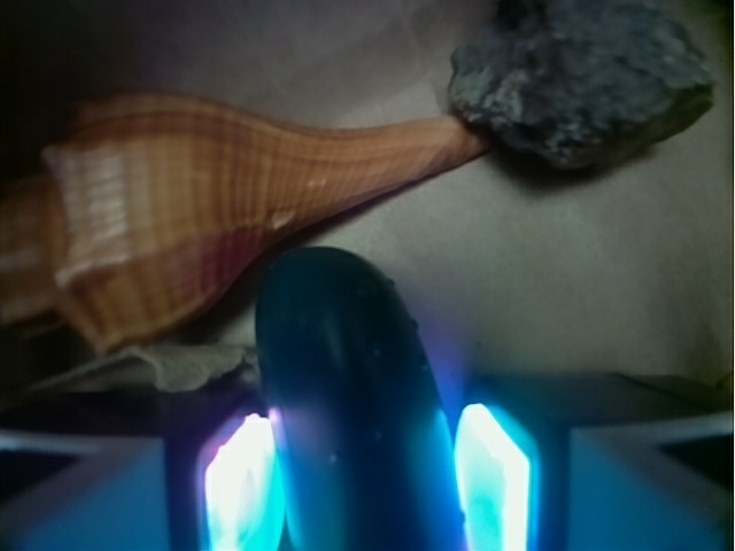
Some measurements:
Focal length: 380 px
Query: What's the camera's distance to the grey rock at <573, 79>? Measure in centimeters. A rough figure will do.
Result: 4
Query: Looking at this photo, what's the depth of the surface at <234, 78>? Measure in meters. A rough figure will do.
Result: 0.06
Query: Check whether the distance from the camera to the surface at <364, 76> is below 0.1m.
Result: Yes
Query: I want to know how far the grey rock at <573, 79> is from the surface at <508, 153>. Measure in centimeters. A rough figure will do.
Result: 2
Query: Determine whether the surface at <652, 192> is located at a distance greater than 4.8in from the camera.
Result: No
